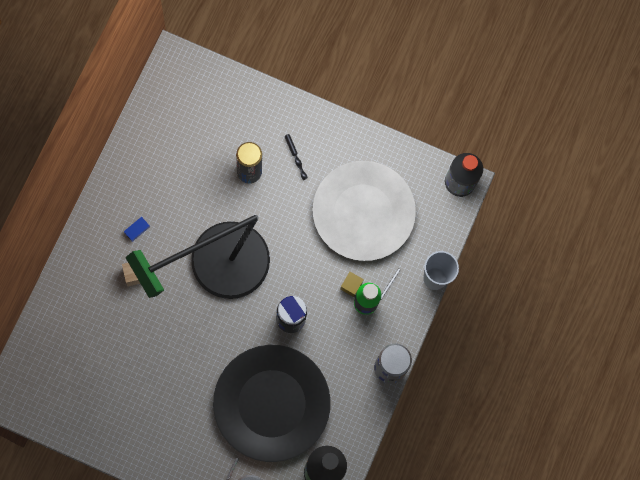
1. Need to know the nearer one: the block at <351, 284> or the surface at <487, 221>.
block at <351, 284>
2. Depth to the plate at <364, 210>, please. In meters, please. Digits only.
2.98
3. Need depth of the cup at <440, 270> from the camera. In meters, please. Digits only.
2.96
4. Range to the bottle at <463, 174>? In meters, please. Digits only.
2.89
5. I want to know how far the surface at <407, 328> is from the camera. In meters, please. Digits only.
2.93
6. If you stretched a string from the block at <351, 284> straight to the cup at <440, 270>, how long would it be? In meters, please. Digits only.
0.19
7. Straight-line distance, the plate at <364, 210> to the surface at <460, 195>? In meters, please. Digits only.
0.21
